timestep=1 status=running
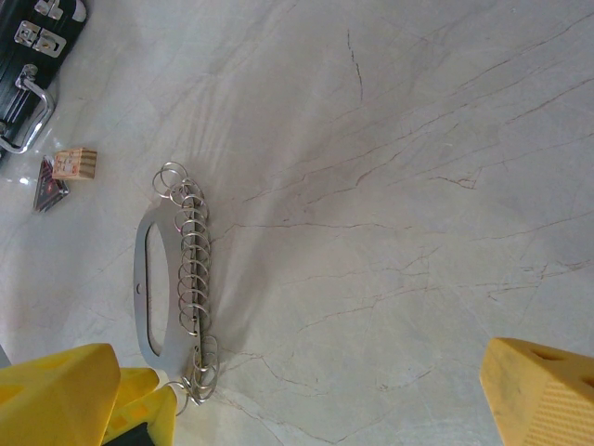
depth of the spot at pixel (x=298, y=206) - 218mm
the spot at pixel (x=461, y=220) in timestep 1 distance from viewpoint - 167mm
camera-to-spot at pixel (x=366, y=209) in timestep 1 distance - 194mm
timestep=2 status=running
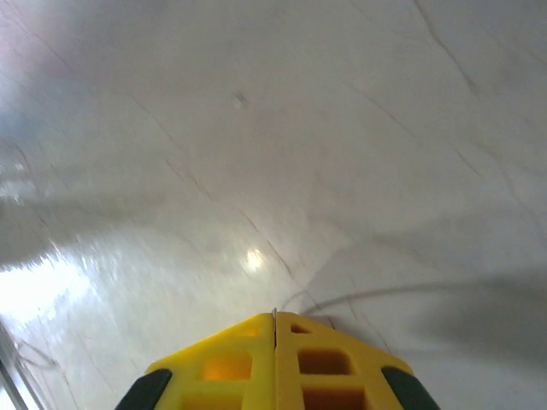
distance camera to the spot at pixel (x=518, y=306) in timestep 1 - 152mm
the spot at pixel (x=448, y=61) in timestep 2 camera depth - 79mm
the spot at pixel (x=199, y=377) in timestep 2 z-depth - 63mm
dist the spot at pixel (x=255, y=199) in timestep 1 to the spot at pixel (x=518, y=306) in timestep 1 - 155mm
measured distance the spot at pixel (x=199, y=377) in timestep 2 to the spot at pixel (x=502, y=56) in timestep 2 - 94mm
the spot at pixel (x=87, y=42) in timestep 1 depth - 393mm
